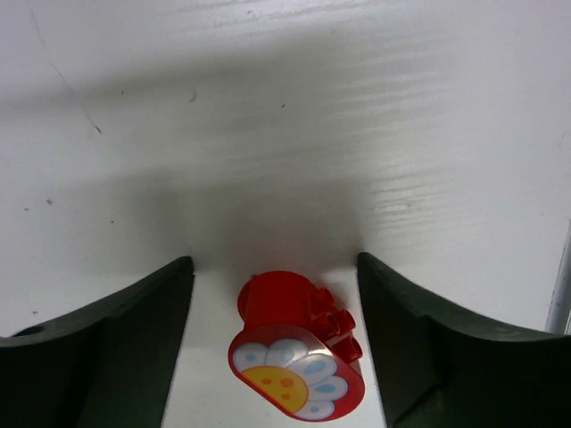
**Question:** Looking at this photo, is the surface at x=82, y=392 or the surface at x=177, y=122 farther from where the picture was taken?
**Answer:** surface at x=177, y=122

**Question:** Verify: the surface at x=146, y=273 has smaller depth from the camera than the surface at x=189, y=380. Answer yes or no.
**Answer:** Yes

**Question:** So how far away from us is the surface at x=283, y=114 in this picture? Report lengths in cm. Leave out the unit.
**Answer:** 12.5

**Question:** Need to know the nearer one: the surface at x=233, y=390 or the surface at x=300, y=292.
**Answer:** surface at x=300, y=292

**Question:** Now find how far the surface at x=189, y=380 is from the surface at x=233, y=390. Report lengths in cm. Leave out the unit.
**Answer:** 2.4

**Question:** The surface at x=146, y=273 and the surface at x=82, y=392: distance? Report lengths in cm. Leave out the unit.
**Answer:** 8.8

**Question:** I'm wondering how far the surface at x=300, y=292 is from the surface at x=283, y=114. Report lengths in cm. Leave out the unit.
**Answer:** 7.1

